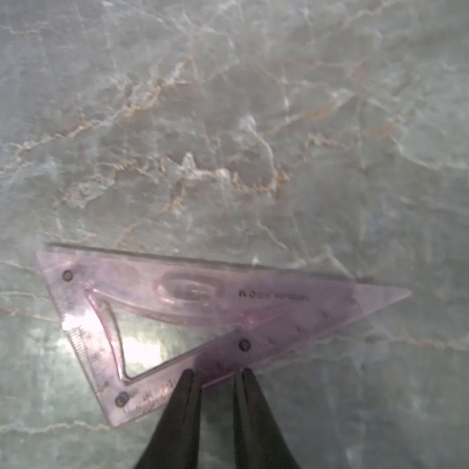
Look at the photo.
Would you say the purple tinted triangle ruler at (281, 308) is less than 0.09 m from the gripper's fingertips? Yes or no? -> yes
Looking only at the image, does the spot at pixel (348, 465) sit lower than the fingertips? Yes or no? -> yes
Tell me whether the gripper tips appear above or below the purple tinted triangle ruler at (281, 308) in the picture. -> below
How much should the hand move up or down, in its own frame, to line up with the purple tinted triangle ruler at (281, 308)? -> up by 0.022 m
